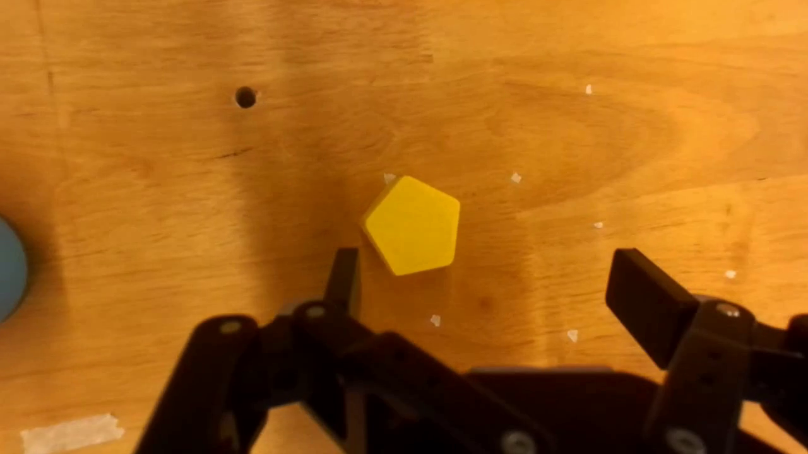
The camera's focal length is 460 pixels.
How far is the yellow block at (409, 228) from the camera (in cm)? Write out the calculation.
Physical size: about 4.4 cm
Opposite edges: (369, 208), (454, 251)
Size in the image = sqrt((454 - 369)^2 + (251 - 208)^2) = 95 px
Distance from the camera = focal length * physical size / size in the image = 460 * 4.4 / 95 = 21.3 cm
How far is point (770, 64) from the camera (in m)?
0.259
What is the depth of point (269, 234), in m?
0.226
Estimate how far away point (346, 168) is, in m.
0.230
